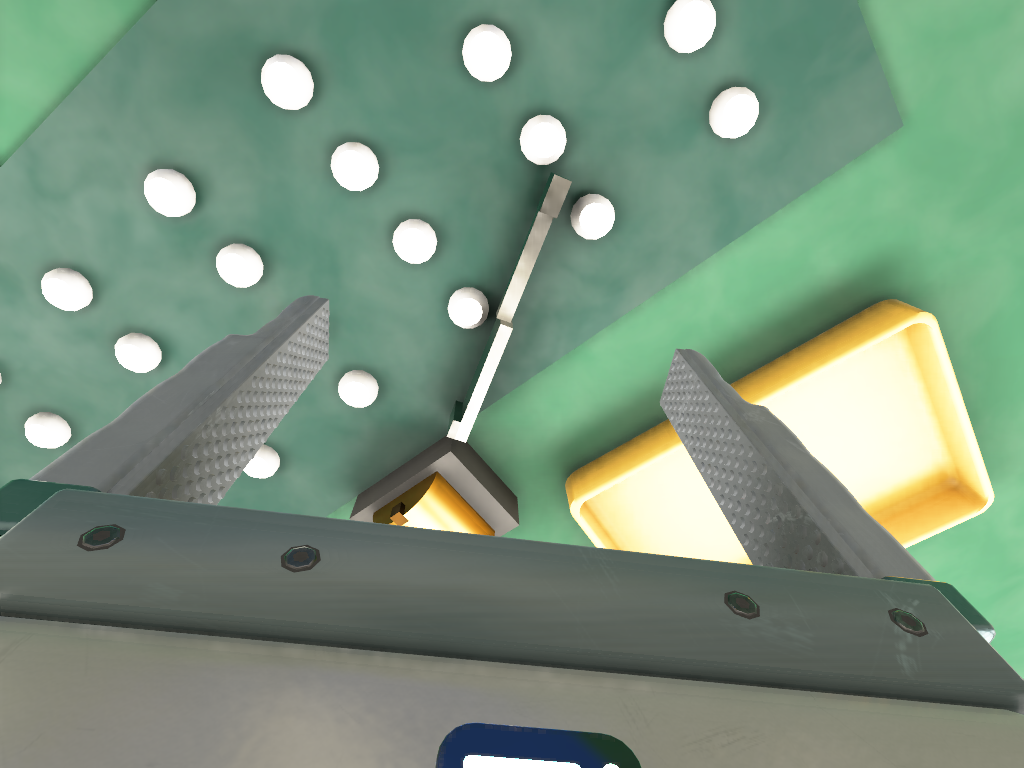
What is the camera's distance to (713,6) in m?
0.221

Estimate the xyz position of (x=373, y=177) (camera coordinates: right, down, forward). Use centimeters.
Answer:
(-6.0, -9.0, 23.9)

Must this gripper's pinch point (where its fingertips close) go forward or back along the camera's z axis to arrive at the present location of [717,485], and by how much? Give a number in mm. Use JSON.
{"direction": "back", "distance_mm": 49}

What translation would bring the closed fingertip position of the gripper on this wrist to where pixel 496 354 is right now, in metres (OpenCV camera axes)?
(-0.004, -0.002, 0.050)

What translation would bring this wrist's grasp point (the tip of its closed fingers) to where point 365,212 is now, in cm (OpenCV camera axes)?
(-6.3, -6.6, 4.2)

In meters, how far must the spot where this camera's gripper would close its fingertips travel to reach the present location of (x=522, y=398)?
0.092

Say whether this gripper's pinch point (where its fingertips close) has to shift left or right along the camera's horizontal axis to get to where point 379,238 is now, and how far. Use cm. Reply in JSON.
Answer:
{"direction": "left", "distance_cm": 5.8}

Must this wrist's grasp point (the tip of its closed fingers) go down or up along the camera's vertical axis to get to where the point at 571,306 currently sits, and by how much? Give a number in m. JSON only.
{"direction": "up", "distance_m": 0.027}

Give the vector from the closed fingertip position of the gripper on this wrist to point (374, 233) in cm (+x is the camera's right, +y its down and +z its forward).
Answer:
(-6.0, -5.8, 4.6)

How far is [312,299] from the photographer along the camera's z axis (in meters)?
0.192

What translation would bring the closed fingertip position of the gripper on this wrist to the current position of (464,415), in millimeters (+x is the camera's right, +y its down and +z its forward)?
(-20, 27, 63)

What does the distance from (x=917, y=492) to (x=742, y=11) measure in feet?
0.929

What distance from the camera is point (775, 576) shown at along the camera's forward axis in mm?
80

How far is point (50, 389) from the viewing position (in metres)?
0.281

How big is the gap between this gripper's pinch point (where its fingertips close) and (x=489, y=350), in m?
0.051

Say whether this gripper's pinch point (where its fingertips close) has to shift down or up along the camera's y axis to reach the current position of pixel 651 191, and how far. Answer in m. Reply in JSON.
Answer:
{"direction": "up", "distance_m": 0.076}

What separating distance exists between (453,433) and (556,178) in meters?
0.129

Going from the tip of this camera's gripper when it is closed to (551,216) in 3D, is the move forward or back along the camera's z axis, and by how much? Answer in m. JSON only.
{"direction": "forward", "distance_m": 0.031}

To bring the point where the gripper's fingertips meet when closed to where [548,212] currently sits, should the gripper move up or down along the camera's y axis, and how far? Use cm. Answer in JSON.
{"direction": "up", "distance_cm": 6.2}
